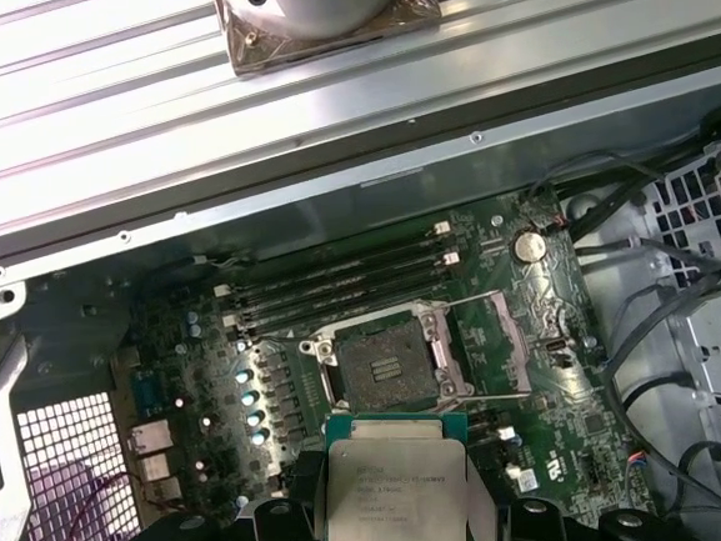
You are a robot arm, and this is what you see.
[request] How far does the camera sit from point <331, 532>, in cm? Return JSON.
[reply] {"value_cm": 14.9}
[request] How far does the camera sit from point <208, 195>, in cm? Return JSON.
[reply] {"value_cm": 18.7}
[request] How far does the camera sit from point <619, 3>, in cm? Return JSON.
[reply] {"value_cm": 36.5}
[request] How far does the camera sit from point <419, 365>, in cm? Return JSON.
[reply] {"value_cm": 32.1}
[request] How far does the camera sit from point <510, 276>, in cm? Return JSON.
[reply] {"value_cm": 32.9}
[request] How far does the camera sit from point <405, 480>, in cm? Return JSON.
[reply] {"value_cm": 15.1}
